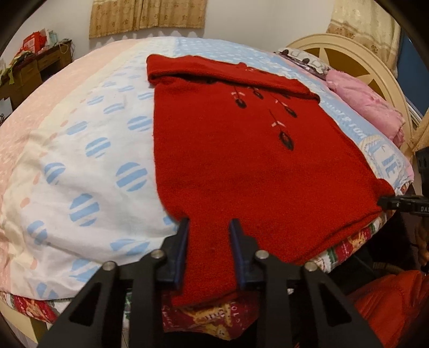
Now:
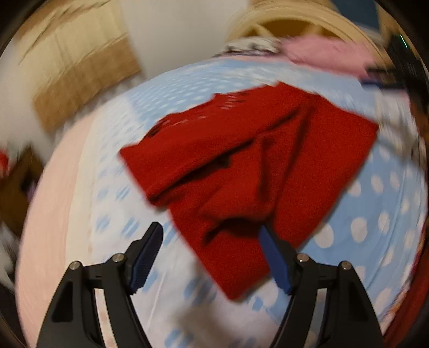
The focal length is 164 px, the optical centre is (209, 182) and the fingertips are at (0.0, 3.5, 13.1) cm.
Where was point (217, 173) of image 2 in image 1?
[201, 84]
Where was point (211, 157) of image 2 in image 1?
[203, 73]
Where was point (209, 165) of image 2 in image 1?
[199, 78]
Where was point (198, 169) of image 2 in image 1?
[190, 75]
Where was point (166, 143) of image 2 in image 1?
[183, 60]
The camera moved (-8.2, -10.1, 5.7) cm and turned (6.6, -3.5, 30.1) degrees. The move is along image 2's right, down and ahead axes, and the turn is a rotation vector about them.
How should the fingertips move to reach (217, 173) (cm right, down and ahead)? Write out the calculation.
In image 1: (201, 84)
Lens distortion: too large to triangulate
Depth by eye ≈ 19.1 cm
Right of the camera = (x − centre x) × depth / focal length = (217 − 209) × 19.1 / 164 = 0.9 cm
Down from the camera = (y − centre y) × depth / focal length = (173 − 182) × 19.1 / 164 = -1.0 cm
From the fingertips = (right, down, depth) − fingertips = (0.9, -1.0, 19.1) − (0.0, 3.5, 13.1) = (0.9, -4.5, 6.0) cm
Would closing now pinch that exact spot? no
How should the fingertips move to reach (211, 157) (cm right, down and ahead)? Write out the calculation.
In image 1: (203, 73)
Lens distortion: too large to triangulate
Depth by eye ≈ 19.6 cm
Right of the camera = (x − centre x) × depth / focal length = (211 − 209) × 19.6 / 164 = 0.2 cm
Down from the camera = (y − centre y) × depth / focal length = (157 − 182) × 19.6 / 164 = -3.0 cm
From the fingertips = (right, down, depth) − fingertips = (0.2, -3.0, 19.6) − (0.0, 3.5, 13.1) = (0.2, -6.5, 6.5) cm
Would closing now pinch that exact spot? no
